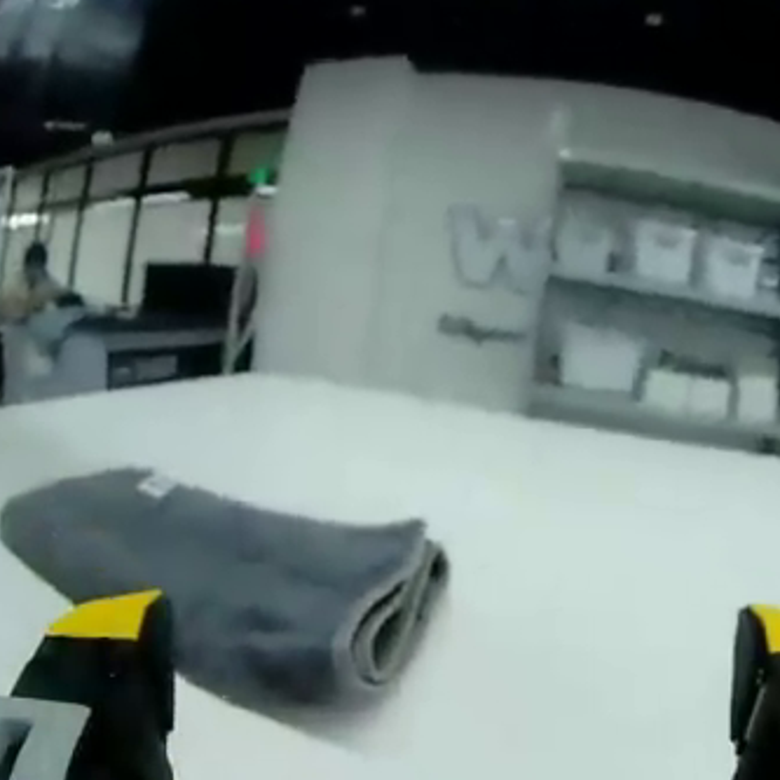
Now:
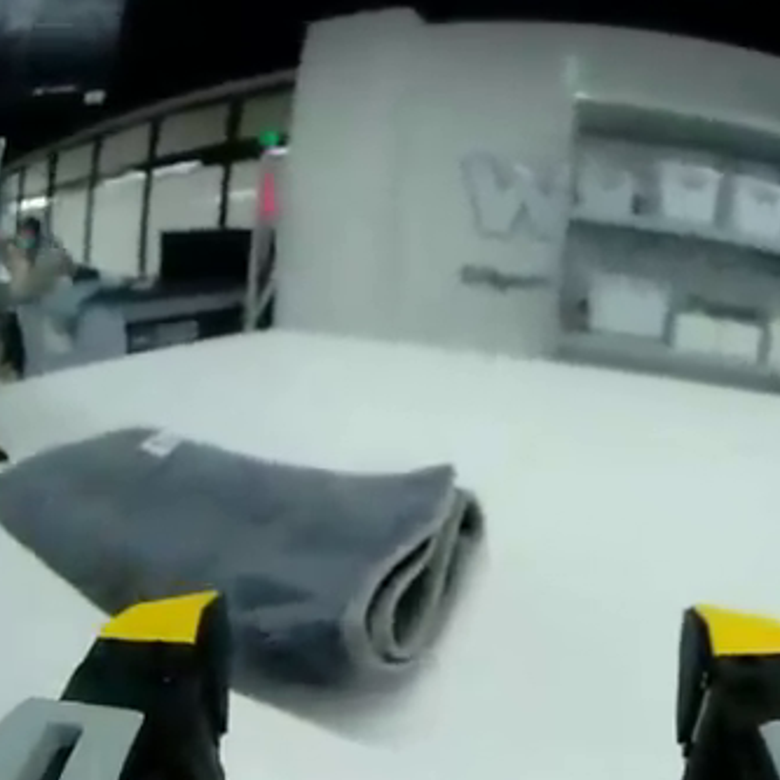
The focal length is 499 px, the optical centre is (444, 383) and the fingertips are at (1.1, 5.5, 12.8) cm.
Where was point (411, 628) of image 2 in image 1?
[386, 658]
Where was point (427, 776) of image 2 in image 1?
[399, 779]
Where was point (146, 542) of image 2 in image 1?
[151, 575]
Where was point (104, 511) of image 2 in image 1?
[110, 545]
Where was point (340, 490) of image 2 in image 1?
[324, 536]
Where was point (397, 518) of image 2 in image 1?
[374, 563]
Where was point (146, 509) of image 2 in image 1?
[148, 545]
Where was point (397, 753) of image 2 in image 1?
[375, 765]
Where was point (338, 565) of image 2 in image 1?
[324, 601]
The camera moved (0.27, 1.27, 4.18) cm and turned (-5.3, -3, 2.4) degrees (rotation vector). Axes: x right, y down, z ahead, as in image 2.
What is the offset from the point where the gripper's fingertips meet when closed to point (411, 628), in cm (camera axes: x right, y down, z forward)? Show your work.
In image 1: (386, 658)
Lens distortion: too large to triangulate
Depth ≈ 21.2 cm
Right of the camera ≈ -1.5 cm
Down from the camera ≈ 11.4 cm
From the fingertips = (right, down, depth) - fingertips = (-1.5, 11.4, 21.2) - (1.1, 5.5, 12.8) = (-2.6, 5.9, 8.4) cm
Would closing now pinch that exact spot? no
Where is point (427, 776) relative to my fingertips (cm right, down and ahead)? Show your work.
In image 1: (399, 779)
Lens distortion: too large to triangulate
Depth ≈ 14.5 cm
Right of the camera ≈ -0.6 cm
Down from the camera ≈ 14.8 cm
From the fingertips = (right, down, depth) - fingertips = (-0.6, 14.8, 14.5) - (1.1, 5.5, 12.8) = (-1.7, 9.3, 1.7) cm
Would closing now pinch that exact spot? no
